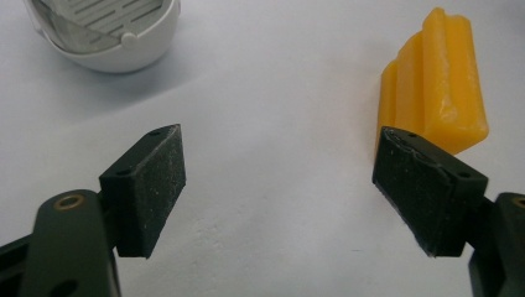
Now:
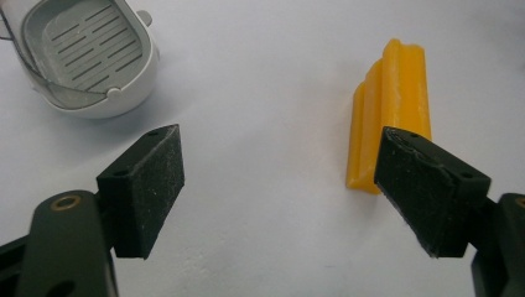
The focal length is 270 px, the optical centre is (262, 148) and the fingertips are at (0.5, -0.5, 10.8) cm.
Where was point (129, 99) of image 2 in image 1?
[144, 52]
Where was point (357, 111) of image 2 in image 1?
[387, 91]
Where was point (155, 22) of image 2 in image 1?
out of view
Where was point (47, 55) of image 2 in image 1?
[56, 1]
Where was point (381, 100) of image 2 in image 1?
[422, 71]
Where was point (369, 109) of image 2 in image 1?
[406, 83]
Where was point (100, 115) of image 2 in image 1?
[111, 68]
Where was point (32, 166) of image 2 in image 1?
[30, 118]
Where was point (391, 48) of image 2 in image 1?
[435, 17]
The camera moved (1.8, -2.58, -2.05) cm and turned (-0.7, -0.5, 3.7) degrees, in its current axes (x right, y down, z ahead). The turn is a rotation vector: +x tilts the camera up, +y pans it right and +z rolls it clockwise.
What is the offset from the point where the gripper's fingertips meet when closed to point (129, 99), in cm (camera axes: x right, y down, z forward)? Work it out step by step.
Same point in image 1: (144, 52)
Lens distortion: small
Corrected for the turn = (144, 52) rotated by (0.7, 0.5, -3.7) degrees = (140, 56)
Shift in y = 56 - 99 = -43 px
Pixels from centre = 56 - 148 = -92 px
Depth = (focal length · move down - pixels from centre · move ahead) / shift = (270 · (-2.58) - (-92) · (-2.05)) / (-43) = (-696.6 - 188.6) / (-43) = -885.2 / (-43) = 20.6 cm
Right of the camera ≈ -10.3 cm
Down from the camera ≈ -3.8 cm
Offset = (right, down, depth) - fingertips = (-10.3, -3.8, 20.6) - (0.5, -0.5, 10.8) = (-10.8, -3.3, 9.8) cm
If I closed now, would that point be between the fingertips? no
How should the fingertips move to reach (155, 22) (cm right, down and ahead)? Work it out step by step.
Same point in image 1: out of view, so can't triangulate
Depth ≈ 28.5 cm
Right of the camera = (x - centre x) · depth / focal length = (155 - 262) · 28.5 / 270 = -11.3 cm
Down from the camera = (y - centre y) · depth / focal length = (22 - 148) · 28.5 / 270 = -13.3 cm
Offset = (right, down, depth) - fingertips = (-11.3, -13.3, 28.5) - (0.5, -0.5, 10.8) = (-11.8, -12.8, 17.7) cm
If I closed now, would that point be between the fingertips? no
